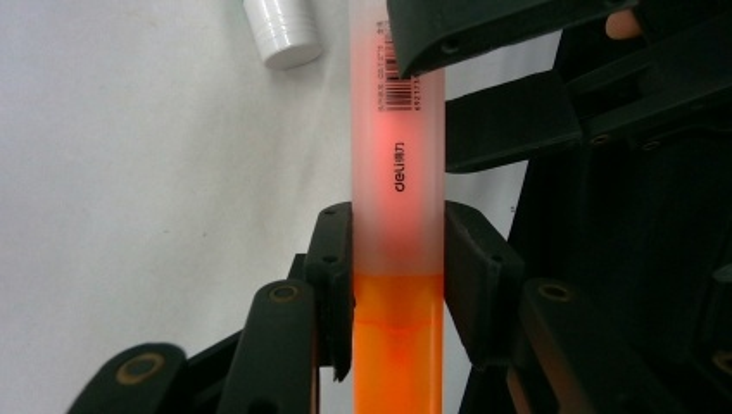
The spot at pixel (87, 304) lies at roughly 15.9 cm from the camera.
In this image, the depth of the spot at pixel (354, 40) is roughly 8.5 cm.
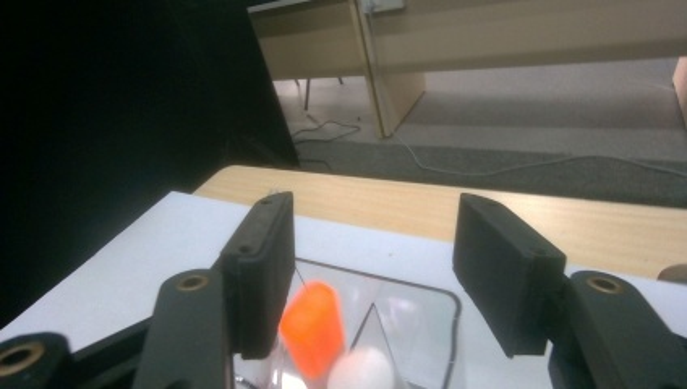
The spot at pixel (682, 122) lies at roughly 138.4 cm from the camera.
In this image, the depth of the spot at pixel (491, 101) is roughly 188.1 cm.
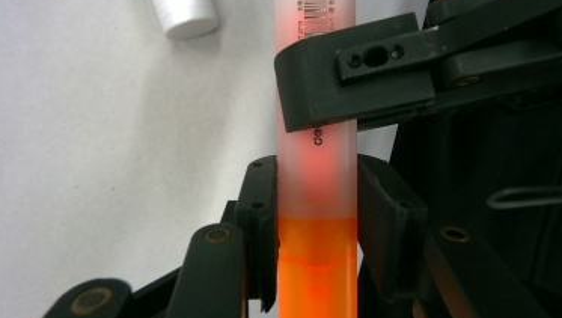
The spot at pixel (255, 195) lies at roughly 7.5 cm from the camera.
In this image, the depth of the spot at pixel (541, 44) is roughly 7.4 cm.
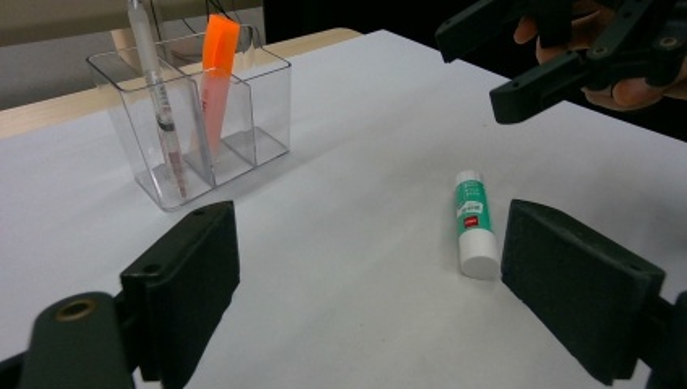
The spot at pixel (433, 208) lies at roughly 30.5 cm from the camera.
In this image, the depth of the spot at pixel (81, 158) is roughly 30.8 cm.
